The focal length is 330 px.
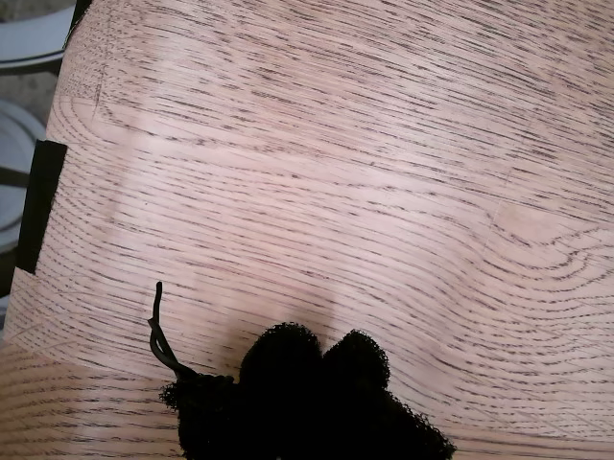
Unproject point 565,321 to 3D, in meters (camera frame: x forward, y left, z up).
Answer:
(0.134, -0.103, -0.038)

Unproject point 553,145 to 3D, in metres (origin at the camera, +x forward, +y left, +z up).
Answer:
(0.132, -0.096, 0.033)

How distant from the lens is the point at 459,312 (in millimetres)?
133

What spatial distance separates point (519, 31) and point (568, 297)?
0.354ft

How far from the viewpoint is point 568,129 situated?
13.2 centimetres

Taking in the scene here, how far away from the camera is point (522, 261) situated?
0.439 ft

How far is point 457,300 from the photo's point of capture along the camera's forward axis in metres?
0.132

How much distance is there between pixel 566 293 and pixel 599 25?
11.0 cm

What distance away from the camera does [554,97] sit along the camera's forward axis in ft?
0.431

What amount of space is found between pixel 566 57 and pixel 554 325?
10.7 centimetres

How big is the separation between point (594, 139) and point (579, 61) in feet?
0.103

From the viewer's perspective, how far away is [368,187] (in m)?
0.128

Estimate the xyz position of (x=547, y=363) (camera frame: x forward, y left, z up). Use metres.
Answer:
(0.136, -0.097, -0.055)

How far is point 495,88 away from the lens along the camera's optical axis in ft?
0.431

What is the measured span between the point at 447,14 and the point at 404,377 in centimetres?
14.1

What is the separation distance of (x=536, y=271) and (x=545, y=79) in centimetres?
7.6

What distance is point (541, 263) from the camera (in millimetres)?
134

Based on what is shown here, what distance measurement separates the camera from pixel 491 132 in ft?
0.429
